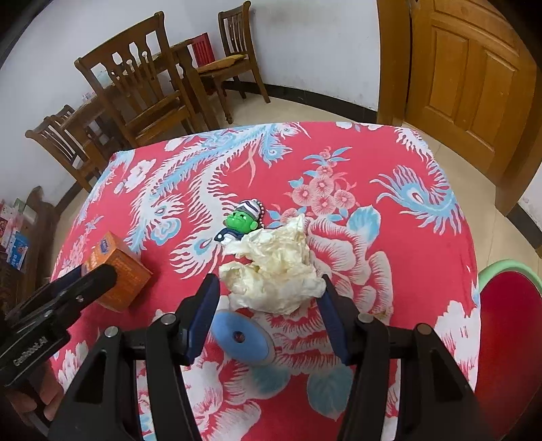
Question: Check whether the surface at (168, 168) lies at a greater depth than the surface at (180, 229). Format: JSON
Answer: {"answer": true}

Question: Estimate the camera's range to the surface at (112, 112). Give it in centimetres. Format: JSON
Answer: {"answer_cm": 63.4}

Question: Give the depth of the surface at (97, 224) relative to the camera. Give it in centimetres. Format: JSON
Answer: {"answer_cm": 23.8}

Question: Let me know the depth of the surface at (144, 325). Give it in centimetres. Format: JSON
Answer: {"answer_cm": 14.3}

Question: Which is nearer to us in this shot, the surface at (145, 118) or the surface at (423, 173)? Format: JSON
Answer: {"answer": "surface at (423, 173)"}

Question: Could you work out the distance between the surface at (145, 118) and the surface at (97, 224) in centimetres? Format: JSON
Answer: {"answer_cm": 81.1}

